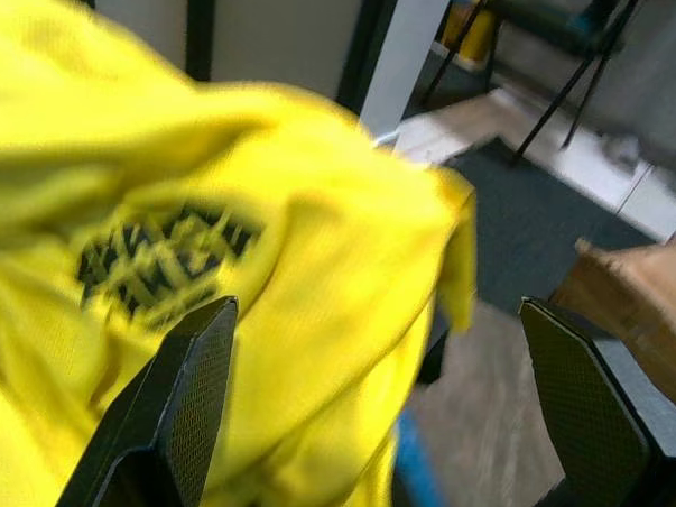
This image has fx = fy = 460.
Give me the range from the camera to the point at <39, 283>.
5.8 inches
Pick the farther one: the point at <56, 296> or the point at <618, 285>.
the point at <618, 285>
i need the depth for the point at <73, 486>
2.4 inches
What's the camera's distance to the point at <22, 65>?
5.3 inches
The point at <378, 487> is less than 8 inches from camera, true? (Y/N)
Y
